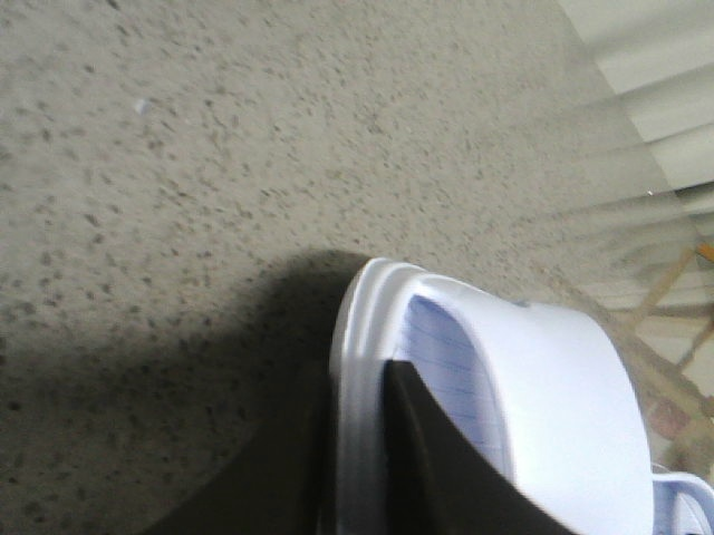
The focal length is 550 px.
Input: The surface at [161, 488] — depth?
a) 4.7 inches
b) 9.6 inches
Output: a) 4.7 inches
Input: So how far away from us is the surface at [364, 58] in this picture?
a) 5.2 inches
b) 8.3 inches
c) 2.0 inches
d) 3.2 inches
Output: b) 8.3 inches
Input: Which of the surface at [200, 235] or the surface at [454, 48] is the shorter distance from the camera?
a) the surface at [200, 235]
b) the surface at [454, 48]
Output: a) the surface at [200, 235]
